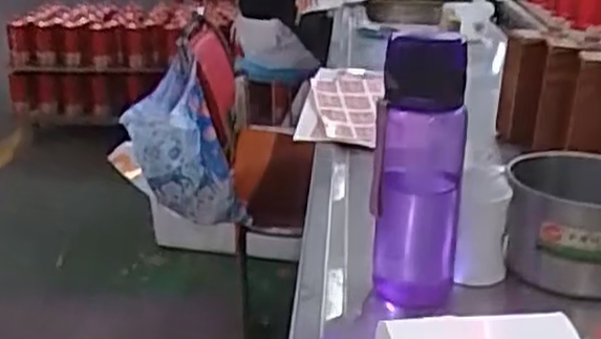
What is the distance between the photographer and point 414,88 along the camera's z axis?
625 millimetres

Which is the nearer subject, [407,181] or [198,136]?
[407,181]

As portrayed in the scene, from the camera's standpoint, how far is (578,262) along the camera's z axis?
2.277 ft

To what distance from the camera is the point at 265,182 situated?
1.687m

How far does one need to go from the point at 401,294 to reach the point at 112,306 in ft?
4.498

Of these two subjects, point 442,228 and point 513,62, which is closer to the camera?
point 442,228

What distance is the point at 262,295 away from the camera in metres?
2.029

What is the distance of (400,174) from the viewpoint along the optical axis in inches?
27.11

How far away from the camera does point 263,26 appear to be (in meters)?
2.515

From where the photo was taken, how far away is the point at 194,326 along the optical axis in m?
1.801

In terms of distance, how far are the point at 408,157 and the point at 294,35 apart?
5.989 ft

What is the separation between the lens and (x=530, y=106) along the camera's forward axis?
1101 millimetres

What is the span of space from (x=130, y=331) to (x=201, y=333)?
7.66 inches

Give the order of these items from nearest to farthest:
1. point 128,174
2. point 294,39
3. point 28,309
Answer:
1. point 28,309
2. point 128,174
3. point 294,39

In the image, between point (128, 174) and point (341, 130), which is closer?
point (341, 130)

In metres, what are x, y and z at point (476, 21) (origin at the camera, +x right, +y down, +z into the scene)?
(0.391, -0.328, 1.781)

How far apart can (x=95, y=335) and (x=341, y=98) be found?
3.241ft

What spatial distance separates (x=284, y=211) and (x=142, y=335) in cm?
56.4

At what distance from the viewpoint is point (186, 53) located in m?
1.380

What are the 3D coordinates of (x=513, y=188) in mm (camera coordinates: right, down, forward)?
(189, 17, 711)

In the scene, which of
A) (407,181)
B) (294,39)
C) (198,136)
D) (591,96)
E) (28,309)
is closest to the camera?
(407,181)

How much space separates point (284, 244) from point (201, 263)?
0.260m

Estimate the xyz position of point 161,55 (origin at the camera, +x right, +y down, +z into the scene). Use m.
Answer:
(-0.495, -0.405, 2.857)
